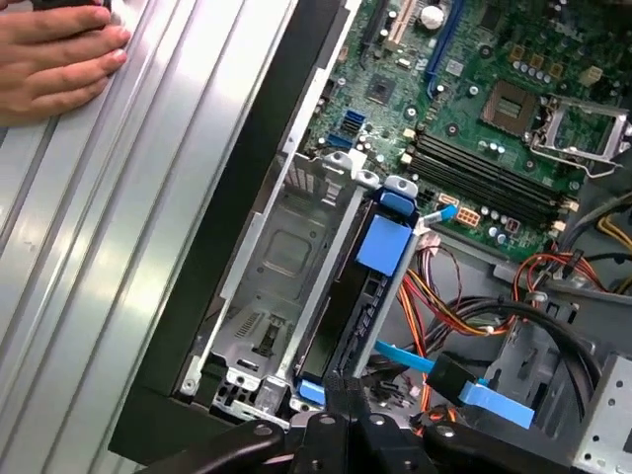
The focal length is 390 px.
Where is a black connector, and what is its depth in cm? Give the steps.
Position in the image: (448, 377)
Edge pixels: (440, 394), (461, 365)
Apparent span = √((461 - 440)² + (394 - 365)²) = 36 px
Real span ≈ 1.4 cm
Depth = focal length · real span / apparent span = 390 · 1.4 / 36 = 15.2 cm
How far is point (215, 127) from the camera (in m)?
0.357
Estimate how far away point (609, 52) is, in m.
0.342
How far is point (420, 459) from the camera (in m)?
0.087
